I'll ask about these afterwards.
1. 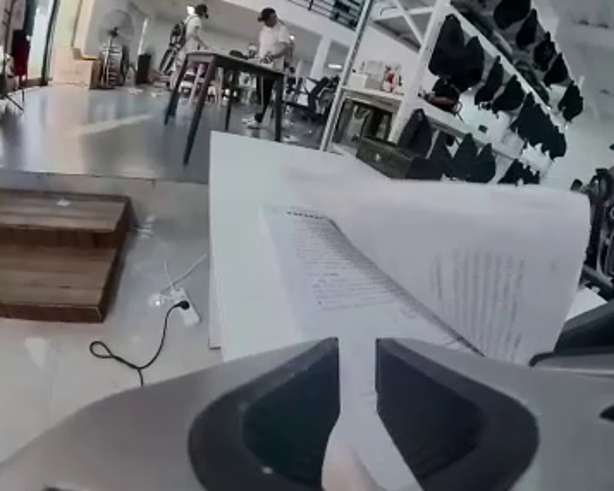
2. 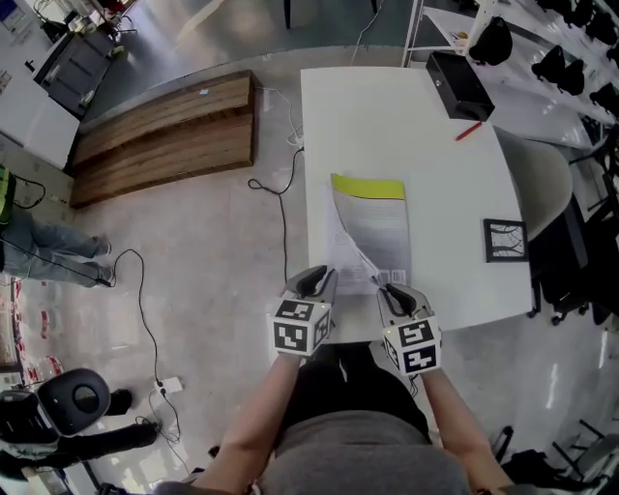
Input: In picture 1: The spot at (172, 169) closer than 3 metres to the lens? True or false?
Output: True
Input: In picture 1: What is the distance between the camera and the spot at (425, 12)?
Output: The spot at (425, 12) sits 0.750 metres from the camera.
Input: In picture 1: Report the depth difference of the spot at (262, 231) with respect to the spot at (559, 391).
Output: From the camera, the spot at (262, 231) is more distant than the spot at (559, 391) by 0.208 metres.
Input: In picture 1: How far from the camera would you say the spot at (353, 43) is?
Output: The estimated depth of the spot at (353, 43) from the camera is 1.132 metres.
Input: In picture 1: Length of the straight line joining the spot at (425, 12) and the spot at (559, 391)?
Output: The Euclidean distance from the spot at (425, 12) to the spot at (559, 391) measures 1.296 metres.
